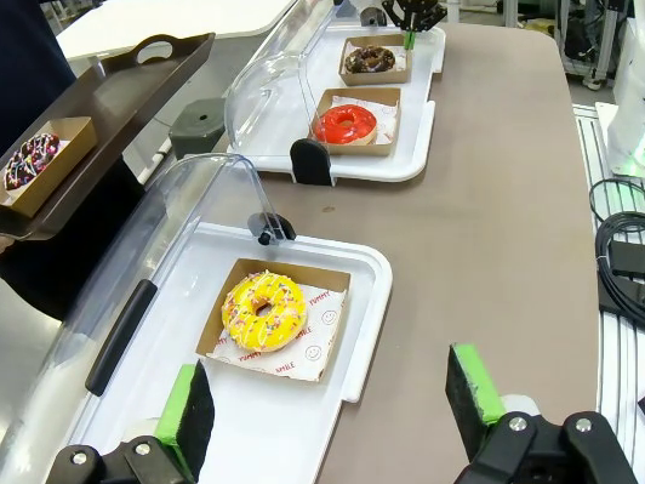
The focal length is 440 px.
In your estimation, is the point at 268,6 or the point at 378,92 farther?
the point at 268,6

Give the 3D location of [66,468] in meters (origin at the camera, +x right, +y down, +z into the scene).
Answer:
(-0.060, 0.054, 0.081)

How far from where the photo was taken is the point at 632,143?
0.696 m

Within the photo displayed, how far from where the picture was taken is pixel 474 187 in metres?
0.573

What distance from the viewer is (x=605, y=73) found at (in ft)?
6.676

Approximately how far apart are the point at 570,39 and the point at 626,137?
6.297 ft

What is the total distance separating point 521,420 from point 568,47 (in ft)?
9.077

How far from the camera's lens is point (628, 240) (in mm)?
626

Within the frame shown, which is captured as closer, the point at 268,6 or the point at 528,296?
the point at 528,296

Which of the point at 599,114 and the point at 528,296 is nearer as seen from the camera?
the point at 528,296

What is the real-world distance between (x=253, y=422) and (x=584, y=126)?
866 millimetres

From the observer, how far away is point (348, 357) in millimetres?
441

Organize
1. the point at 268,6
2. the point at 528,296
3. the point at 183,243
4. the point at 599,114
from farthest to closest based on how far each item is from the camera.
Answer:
the point at 268,6 > the point at 599,114 > the point at 528,296 > the point at 183,243

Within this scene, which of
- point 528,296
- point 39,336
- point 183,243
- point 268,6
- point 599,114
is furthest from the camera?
point 39,336

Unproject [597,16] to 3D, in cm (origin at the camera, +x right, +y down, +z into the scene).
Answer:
(156.9, -126.4, 191.1)

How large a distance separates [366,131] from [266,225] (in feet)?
0.756

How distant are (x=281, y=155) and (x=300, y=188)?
61 millimetres

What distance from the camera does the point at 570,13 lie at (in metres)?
2.041

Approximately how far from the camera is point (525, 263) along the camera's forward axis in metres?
0.488

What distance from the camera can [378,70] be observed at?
0.735 metres

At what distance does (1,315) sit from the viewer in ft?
5.830

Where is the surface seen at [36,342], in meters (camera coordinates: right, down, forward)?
(-1.282, 0.463, 1.652)

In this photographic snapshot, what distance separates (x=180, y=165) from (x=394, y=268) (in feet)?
0.887
